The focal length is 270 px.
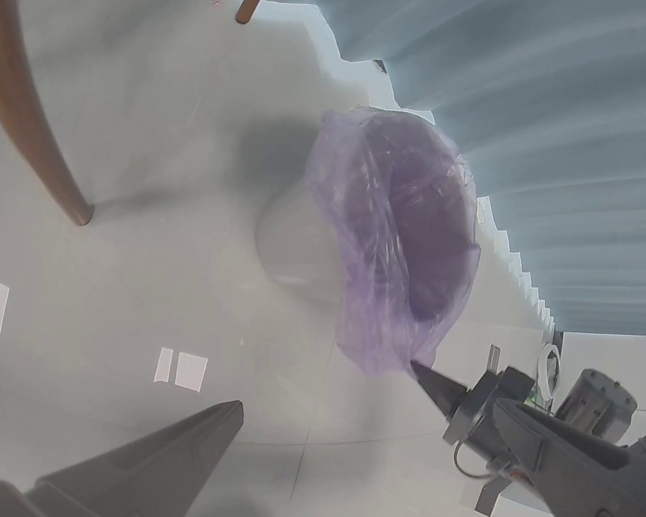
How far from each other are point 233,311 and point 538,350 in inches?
72.31

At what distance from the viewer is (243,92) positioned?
1.330 feet

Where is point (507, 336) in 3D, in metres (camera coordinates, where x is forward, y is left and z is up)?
(0.961, -0.800, -0.337)

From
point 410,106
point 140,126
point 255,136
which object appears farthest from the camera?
point 410,106

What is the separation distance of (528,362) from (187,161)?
1.74 meters

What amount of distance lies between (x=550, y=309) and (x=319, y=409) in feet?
5.44

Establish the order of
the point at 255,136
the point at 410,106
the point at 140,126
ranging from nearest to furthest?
the point at 140,126, the point at 255,136, the point at 410,106

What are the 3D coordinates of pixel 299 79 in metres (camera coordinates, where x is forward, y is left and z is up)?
(0.464, 0.053, 0.340)

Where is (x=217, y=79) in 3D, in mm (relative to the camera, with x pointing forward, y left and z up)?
(381, 177, 288)

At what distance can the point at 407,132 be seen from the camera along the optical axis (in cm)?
25.2

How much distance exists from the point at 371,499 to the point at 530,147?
39.57 inches

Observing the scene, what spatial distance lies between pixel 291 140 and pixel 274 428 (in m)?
0.49

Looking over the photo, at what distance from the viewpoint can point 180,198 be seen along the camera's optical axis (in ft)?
1.16

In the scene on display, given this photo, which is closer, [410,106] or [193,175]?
[193,175]

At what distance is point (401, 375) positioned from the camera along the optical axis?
57.3 centimetres

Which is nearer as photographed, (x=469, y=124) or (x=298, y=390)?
(x=298, y=390)

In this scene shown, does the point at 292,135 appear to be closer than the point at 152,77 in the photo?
No

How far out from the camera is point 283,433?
401mm

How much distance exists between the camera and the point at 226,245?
0.39 m

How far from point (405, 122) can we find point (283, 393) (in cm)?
42.4

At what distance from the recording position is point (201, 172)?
370 millimetres

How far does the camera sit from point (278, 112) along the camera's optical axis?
0.44 meters

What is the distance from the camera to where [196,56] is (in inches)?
14.14
